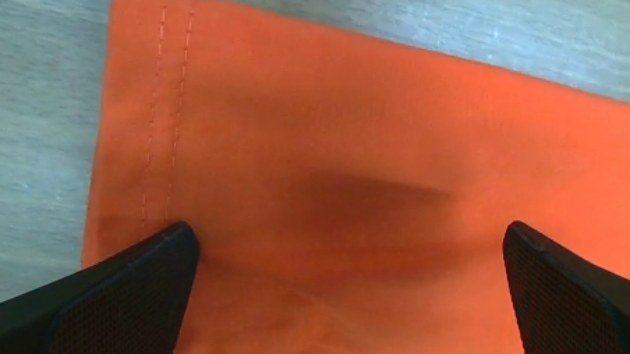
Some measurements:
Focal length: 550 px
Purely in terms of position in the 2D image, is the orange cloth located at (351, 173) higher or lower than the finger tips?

higher

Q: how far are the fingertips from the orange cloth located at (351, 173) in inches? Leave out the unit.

0.7

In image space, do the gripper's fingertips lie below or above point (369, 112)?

below

